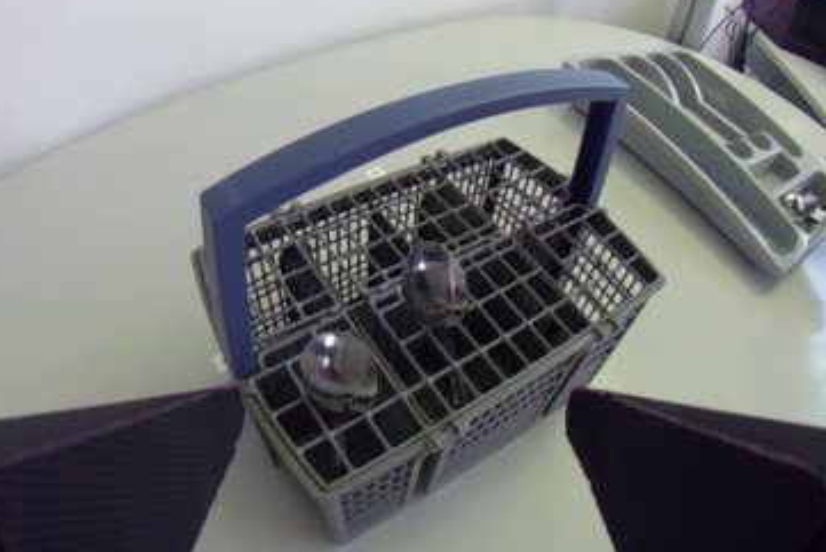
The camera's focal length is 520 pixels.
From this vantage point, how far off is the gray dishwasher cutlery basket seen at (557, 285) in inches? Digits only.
10.1
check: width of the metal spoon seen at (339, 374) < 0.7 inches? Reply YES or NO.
NO
